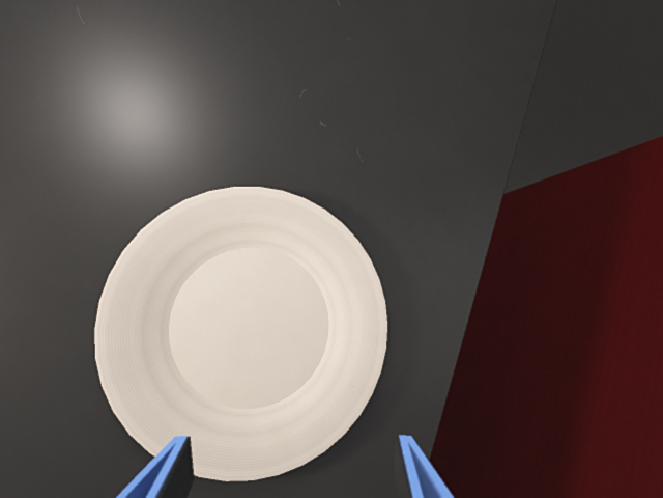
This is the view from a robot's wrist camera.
Operator: Give an estimate of the distance between the plate near x=241, y=332 and point x=629, y=81.
Options: 120.1 inches | 73.6 inches | 45.1 inches | 195.9 inches
Robot: 73.6 inches
Operator: i need the depth for point x=211, y=43
Options: 9.6 inches | 22.5 inches | 34.4 inches | 14.7 inches
Robot: 14.7 inches
Operator: Which one's nearer, the plate near x=241, y=332 or point x=467, y=86?
Options: point x=467, y=86 | the plate near x=241, y=332
Robot: the plate near x=241, y=332
Operator: Next: point x=83, y=30 or point x=629, y=81, which is closer to the camera?
Options: point x=83, y=30 | point x=629, y=81
Robot: point x=83, y=30
Operator: Estimate depth: point x=168, y=75.
Options: 14.1 inches | 8.2 inches
Robot: 14.1 inches
Operator: the depth at point x=521, y=405?
Options: 51.7 inches | 16.0 inches | 28.8 inches
Robot: 28.8 inches
